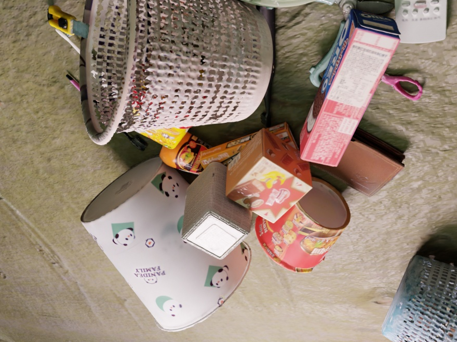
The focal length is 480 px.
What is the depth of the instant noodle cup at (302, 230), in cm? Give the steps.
Opposite edges: (267, 255), (345, 200)
Real size ≈ 15.8 cm
Apparent size = √((345 - 267)² + (255 - 200)²) = 95 px
Depth = focal length × real size / apparent size = 480 × 15.8 / 95 = 79.8 cm
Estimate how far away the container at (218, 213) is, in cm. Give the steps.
Opposite edges: (216, 162), (216, 258)
Real size ≈ 15.0 cm
Apparent size = 258 - 162 = 96 px
Depth = focal length × real size / apparent size = 480 × 15.0 / 96 = 75.0 cm
